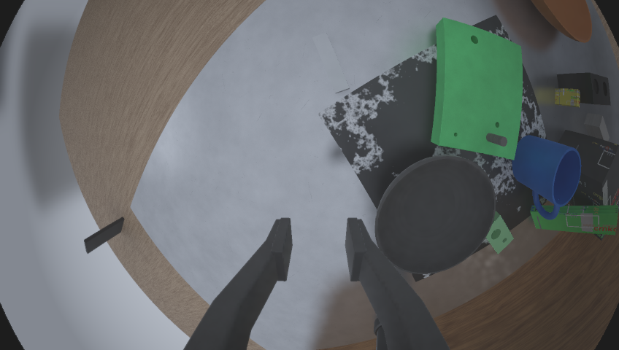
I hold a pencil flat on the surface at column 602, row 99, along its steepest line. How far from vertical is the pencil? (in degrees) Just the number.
89
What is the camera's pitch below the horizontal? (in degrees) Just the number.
68
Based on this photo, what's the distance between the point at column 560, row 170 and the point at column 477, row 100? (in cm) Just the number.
17.0
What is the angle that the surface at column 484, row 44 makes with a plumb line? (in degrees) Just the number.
90
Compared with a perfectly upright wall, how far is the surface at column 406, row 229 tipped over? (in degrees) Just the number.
64
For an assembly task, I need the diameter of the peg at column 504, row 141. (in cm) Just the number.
1.0
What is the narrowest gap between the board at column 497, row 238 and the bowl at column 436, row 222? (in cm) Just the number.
2.9
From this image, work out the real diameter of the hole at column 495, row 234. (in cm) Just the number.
1.8
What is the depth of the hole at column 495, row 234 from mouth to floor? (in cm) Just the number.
1.3
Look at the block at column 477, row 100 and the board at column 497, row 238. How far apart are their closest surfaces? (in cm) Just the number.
8.1
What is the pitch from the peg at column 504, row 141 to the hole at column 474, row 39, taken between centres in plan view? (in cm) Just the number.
11.1
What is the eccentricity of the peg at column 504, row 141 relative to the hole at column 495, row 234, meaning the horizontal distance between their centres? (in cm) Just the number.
14.9
